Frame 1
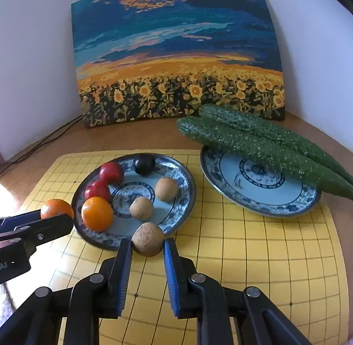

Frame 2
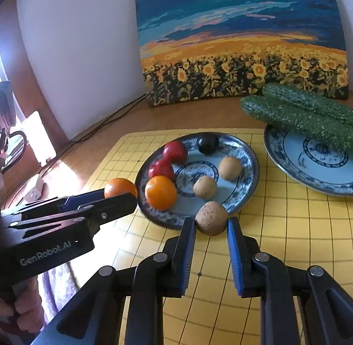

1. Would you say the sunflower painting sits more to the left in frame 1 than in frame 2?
yes
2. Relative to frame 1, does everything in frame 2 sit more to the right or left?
right
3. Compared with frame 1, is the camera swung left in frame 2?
yes
